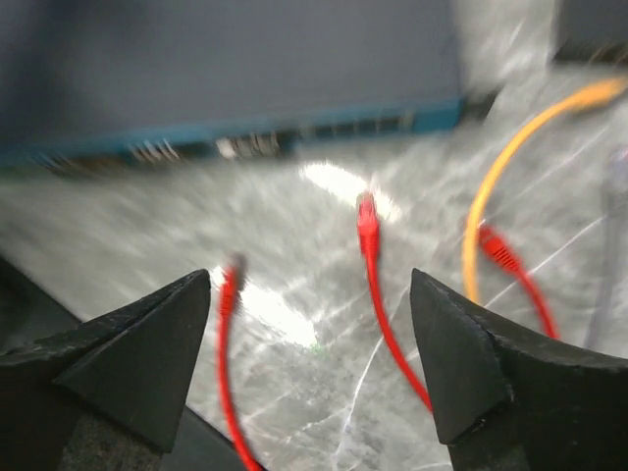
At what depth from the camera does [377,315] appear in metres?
0.239

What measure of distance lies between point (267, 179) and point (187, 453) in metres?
0.194

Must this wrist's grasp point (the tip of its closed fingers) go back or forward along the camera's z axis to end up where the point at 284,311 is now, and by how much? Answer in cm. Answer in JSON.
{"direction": "forward", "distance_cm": 11.0}

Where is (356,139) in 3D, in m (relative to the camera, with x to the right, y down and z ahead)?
(0.024, -0.064, 0.264)

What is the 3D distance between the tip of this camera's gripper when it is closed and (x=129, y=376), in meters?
0.073

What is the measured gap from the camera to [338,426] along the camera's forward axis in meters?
0.242

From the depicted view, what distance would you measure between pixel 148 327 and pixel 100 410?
0.024m

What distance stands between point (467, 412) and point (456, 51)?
0.636 ft

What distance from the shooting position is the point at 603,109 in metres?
0.235

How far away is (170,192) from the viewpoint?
0.289 m

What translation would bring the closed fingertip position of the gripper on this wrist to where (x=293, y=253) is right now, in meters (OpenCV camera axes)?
(-0.013, -0.005, 0.114)

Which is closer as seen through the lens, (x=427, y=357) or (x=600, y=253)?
(x=427, y=357)

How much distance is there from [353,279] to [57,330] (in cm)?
22.9

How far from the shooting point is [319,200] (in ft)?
0.867

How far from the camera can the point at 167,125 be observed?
0.247 m

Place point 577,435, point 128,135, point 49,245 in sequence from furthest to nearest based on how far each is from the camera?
point 49,245 → point 128,135 → point 577,435

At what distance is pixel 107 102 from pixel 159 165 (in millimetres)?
55

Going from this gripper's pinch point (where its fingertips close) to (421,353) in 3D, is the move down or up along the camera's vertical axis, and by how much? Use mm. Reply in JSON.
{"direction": "down", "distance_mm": 24}

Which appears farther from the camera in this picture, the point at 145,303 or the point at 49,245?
the point at 49,245

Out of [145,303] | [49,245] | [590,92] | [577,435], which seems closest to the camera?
[577,435]

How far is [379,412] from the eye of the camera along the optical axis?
238 millimetres

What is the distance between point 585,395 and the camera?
51mm

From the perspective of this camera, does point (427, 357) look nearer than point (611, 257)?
Yes

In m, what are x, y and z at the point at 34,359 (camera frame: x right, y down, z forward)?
(-0.050, 0.022, 0.067)

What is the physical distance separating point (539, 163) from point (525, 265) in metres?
0.065

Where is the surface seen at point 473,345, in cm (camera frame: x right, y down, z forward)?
(3.5, 2.6, 8.9)

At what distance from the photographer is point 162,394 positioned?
10.9 cm
